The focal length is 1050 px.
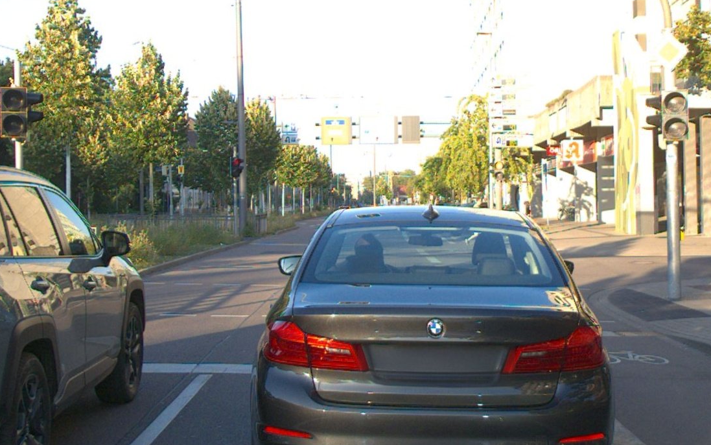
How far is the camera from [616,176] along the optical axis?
45472 millimetres

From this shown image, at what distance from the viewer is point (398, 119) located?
74.9 metres

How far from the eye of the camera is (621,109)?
145 feet

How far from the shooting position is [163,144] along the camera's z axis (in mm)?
35136

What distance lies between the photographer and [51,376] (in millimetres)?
5681

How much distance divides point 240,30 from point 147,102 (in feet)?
37.5

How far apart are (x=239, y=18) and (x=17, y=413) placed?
1613 inches

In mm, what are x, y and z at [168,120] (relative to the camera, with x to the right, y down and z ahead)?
(-6099, -3164, 34132)

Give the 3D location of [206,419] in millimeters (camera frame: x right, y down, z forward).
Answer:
(-1057, 1327, 7478)

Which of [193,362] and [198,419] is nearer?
[198,419]

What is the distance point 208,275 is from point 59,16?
28.3ft

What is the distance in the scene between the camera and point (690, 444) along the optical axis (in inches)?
265

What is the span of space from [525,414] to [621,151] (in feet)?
136

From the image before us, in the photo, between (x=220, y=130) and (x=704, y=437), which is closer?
(x=704, y=437)

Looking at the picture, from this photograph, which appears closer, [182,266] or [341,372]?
[341,372]

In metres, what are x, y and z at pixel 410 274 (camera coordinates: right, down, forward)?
(0.26, 0.23, 5.00)

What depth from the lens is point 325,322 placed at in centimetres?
458

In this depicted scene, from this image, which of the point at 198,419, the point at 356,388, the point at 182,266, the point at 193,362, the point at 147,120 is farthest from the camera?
the point at 147,120

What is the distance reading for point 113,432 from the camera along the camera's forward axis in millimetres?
6992

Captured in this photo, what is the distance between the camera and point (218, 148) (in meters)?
51.5

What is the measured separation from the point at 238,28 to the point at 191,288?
28334 millimetres

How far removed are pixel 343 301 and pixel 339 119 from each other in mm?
70664

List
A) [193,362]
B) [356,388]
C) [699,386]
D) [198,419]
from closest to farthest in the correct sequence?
[356,388] < [198,419] < [699,386] < [193,362]
